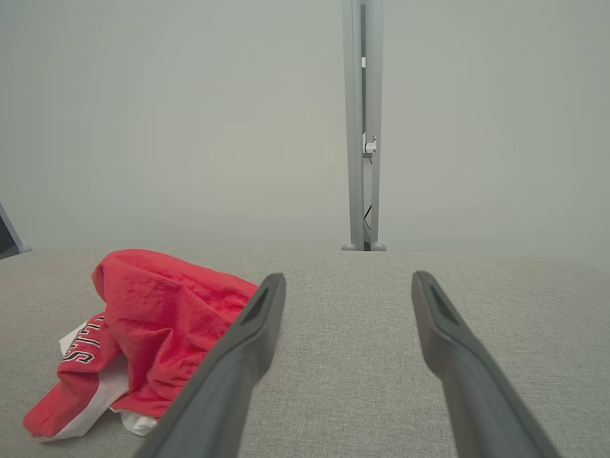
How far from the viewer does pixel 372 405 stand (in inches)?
9.33

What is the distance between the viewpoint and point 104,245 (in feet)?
2.958

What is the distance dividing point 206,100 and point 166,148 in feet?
0.501

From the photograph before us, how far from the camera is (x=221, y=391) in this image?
0.067 metres

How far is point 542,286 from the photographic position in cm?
35.8

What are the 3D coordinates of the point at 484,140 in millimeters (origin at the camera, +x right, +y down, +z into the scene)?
(370, -184, 611)

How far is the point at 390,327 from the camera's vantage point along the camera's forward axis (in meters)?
0.313

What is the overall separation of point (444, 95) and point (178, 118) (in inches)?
22.39

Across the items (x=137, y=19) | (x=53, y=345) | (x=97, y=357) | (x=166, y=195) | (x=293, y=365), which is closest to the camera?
(x=97, y=357)

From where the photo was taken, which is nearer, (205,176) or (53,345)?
(53,345)

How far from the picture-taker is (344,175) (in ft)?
2.335

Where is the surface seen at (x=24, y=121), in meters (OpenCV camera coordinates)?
(-0.654, -0.251, 0.788)

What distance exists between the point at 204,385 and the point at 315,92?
2.180 feet

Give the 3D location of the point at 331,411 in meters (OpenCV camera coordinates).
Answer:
(0.020, 0.139, 0.238)

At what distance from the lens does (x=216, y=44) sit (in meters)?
0.649

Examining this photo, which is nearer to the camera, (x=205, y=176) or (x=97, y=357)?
(x=97, y=357)

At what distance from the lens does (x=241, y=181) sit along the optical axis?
0.759 metres

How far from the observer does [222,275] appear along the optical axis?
0.310 meters

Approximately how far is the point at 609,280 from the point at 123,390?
1.807 ft

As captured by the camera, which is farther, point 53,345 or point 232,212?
point 232,212

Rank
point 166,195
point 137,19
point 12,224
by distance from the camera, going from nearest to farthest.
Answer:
point 137,19
point 166,195
point 12,224

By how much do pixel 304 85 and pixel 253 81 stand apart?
105 millimetres

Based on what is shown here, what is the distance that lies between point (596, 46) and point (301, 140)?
1.940 feet
